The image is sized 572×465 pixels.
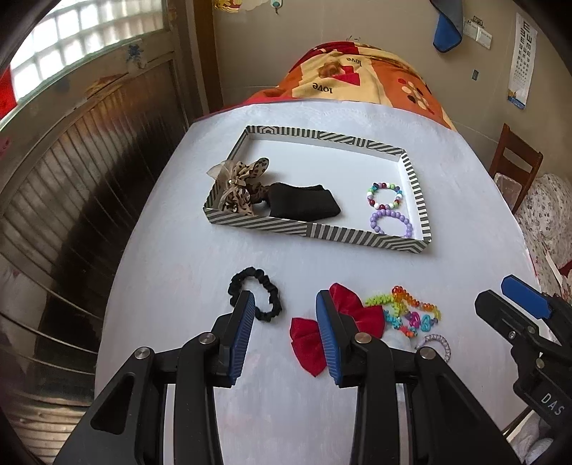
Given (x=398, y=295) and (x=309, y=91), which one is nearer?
(x=398, y=295)

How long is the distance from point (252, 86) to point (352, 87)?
16.89 inches

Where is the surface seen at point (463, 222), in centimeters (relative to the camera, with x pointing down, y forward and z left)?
(-3.5, 33.5, -35.6)

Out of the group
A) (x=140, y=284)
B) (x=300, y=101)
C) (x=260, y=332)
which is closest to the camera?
(x=260, y=332)

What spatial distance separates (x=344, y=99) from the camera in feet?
1.474

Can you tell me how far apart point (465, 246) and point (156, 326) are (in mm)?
508

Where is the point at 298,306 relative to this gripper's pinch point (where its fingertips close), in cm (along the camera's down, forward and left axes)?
(4.4, 12.3, -1.5)

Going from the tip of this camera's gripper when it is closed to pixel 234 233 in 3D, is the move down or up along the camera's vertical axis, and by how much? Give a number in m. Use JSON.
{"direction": "up", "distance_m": 0.045}

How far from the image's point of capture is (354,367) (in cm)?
6.6

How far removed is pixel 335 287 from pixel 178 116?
2.181 feet

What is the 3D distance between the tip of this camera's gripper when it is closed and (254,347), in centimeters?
13.2

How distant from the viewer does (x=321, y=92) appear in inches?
18.31

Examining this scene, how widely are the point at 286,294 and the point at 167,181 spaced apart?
0.310 meters

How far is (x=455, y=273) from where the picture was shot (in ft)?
0.903

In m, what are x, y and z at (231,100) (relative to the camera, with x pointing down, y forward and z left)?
(-0.569, 0.746, 0.223)

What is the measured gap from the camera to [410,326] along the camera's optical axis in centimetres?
23.2

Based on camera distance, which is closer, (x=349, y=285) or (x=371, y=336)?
(x=371, y=336)

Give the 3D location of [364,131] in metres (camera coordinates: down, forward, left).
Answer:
(-0.241, 0.424, -0.174)

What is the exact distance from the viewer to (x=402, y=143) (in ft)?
1.397

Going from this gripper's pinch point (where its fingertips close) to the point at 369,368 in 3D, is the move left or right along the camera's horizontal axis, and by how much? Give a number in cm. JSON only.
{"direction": "right", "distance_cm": 2.8}

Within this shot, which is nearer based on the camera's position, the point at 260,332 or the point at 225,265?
the point at 260,332

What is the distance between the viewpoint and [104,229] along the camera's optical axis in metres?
0.336

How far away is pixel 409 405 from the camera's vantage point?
5.4 cm

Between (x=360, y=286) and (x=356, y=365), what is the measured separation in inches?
8.36

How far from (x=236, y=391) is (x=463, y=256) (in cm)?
40.3

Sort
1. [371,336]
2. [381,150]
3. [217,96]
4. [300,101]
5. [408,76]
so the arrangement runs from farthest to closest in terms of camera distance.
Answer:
[217,96] → [408,76] → [300,101] → [381,150] → [371,336]

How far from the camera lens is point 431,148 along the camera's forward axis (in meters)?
0.429
